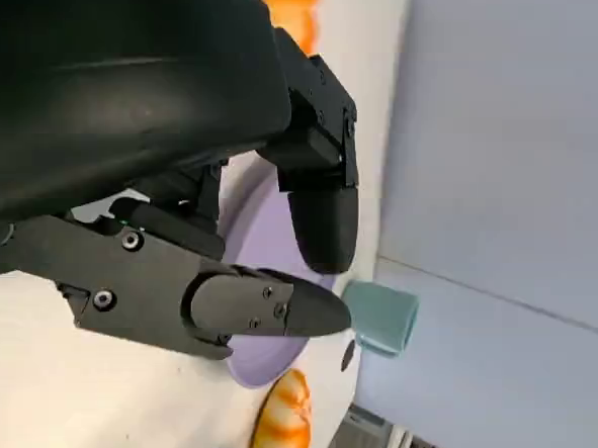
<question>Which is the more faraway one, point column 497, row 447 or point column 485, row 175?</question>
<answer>point column 497, row 447</answer>
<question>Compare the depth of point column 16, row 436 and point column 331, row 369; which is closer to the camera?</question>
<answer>point column 16, row 436</answer>
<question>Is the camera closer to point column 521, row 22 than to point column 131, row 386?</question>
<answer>No</answer>
